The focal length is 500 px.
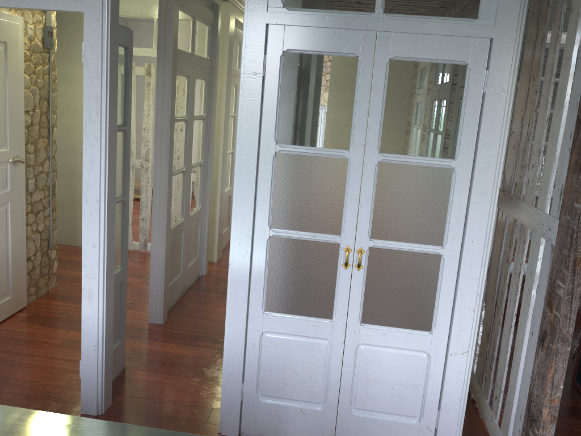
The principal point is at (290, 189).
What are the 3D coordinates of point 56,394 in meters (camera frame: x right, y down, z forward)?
(-1.40, 1.22, 3.00)

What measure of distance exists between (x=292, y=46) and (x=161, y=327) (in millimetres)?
2575

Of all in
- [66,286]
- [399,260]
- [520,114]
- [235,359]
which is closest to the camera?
[399,260]

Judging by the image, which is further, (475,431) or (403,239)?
(475,431)

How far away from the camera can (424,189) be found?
244 cm

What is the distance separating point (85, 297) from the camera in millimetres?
2719

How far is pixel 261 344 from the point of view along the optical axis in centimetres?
267

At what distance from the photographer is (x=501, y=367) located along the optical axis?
2.85 m

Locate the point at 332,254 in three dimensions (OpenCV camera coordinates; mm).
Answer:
(211, 328, 2546)

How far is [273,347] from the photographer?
8.74 ft

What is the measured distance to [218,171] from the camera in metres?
5.45

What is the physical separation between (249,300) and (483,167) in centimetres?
135

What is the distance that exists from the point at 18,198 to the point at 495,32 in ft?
11.5

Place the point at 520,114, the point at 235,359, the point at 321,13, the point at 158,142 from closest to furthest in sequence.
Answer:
1. the point at 321,13
2. the point at 235,359
3. the point at 520,114
4. the point at 158,142

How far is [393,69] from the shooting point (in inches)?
93.1

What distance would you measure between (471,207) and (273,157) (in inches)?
38.7

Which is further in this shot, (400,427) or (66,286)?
(66,286)

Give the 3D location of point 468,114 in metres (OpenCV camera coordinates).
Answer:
(0.83, -0.35, 2.34)

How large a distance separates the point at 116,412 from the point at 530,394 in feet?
7.27

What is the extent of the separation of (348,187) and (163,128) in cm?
184

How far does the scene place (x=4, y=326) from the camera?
3774mm

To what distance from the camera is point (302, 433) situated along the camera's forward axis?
2.71 metres

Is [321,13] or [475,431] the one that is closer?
[321,13]
